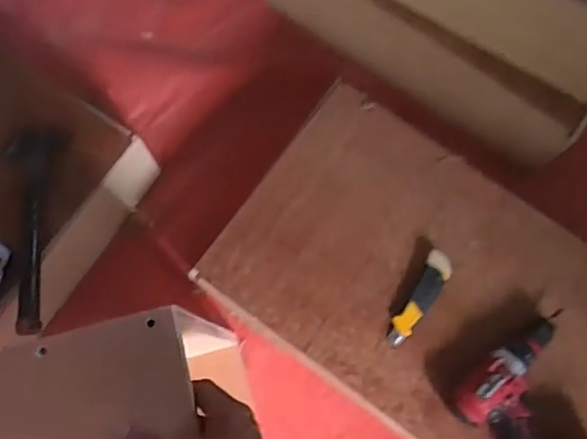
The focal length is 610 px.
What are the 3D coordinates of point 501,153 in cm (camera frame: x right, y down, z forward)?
(39.6, -12.5, 116.3)

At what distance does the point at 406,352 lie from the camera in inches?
35.73

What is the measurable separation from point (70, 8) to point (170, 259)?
1.841ft

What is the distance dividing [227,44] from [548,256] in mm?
721

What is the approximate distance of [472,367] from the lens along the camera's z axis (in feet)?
2.932

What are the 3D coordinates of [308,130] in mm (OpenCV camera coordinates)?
(23, -141, 972)

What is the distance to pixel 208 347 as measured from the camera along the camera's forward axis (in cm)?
111.5

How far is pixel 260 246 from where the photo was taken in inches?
36.95

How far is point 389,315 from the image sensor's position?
0.920 metres

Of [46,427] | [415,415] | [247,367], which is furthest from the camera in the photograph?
[247,367]

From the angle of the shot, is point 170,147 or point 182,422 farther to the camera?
point 170,147

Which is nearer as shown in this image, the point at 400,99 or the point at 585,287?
the point at 585,287

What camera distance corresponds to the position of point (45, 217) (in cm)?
94.3

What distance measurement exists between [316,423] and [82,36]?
871mm

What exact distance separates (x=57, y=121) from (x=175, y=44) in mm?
342

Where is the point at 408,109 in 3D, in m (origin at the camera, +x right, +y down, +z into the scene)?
(0.218, -0.210, 1.165)

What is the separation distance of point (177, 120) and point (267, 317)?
1.535 ft

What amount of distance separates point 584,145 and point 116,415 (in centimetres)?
112.1

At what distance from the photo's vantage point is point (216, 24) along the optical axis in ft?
4.052

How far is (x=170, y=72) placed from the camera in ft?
3.990

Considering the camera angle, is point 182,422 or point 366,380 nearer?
point 182,422

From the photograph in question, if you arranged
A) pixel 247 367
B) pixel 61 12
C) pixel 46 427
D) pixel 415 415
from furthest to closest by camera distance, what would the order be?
pixel 61 12
pixel 247 367
pixel 415 415
pixel 46 427

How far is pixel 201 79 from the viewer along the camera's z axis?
120.7 centimetres
